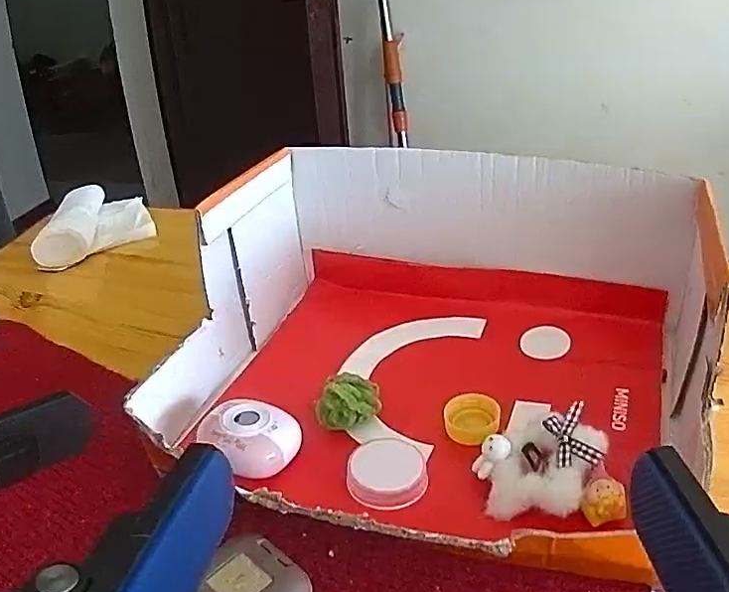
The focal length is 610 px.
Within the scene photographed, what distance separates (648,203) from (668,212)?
0.046 feet

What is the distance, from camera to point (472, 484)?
0.289 m

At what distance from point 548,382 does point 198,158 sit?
4.775 ft

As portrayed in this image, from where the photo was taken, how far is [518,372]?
1.173 ft

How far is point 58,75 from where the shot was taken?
3.900m

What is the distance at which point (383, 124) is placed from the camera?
4.923 ft

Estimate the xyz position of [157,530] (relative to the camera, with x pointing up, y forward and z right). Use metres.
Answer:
(-0.036, 0.086, -0.033)

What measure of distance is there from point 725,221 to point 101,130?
3.806 m

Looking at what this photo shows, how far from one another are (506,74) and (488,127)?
14.1 centimetres

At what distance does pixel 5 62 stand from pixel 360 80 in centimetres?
180.6

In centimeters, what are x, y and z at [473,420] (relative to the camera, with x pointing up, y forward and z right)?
(-6.7, 32.2, 5.8)

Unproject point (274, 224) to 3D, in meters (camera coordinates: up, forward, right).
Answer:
(0.048, 0.415, -0.062)

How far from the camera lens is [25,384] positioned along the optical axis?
1.302ft

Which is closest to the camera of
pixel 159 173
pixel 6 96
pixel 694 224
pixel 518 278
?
pixel 694 224

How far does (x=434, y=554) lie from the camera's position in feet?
0.856

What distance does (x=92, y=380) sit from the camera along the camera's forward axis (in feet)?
1.298

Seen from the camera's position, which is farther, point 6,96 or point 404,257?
point 6,96

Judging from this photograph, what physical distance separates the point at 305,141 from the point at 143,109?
2.914 ft

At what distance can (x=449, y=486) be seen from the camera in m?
0.289

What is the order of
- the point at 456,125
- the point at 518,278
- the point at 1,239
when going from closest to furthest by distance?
the point at 518,278 → the point at 456,125 → the point at 1,239

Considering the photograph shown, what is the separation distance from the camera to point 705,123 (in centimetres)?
119.0

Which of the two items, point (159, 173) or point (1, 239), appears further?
point (1, 239)
